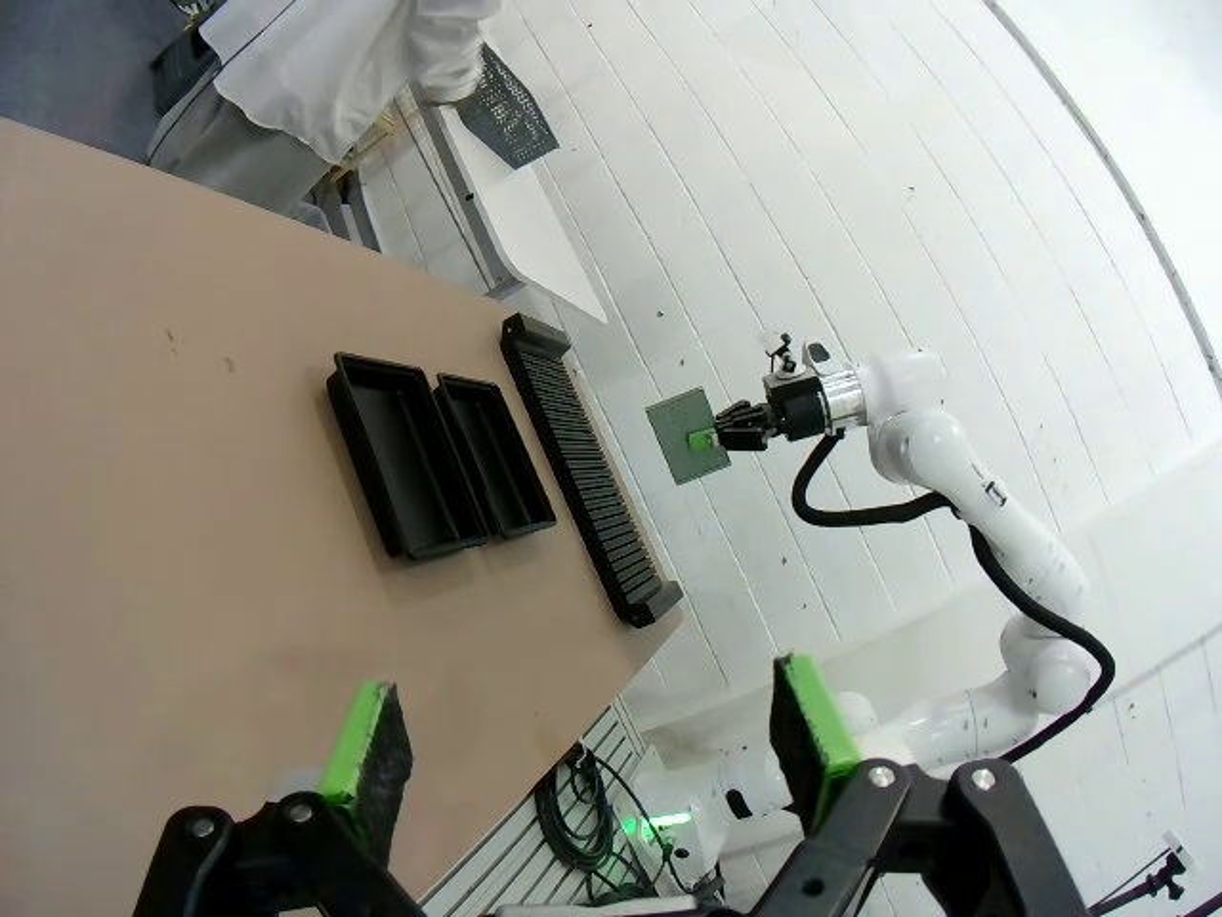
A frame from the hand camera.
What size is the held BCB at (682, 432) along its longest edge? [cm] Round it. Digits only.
11
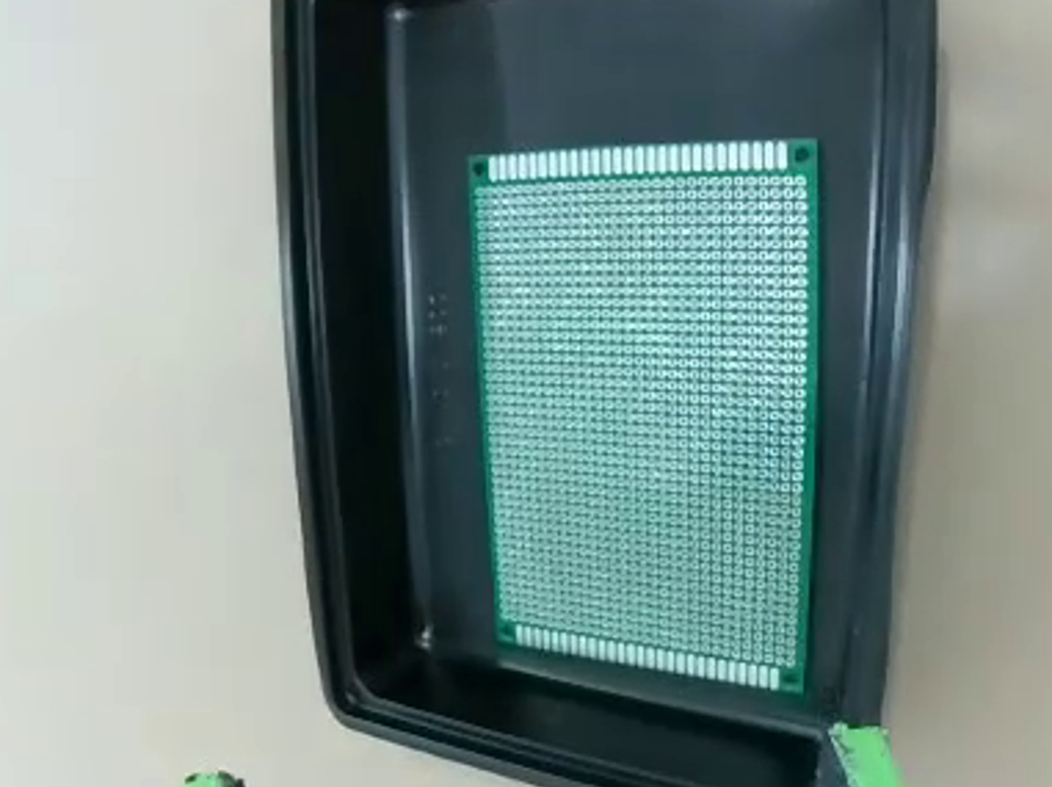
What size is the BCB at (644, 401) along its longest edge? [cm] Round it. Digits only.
12
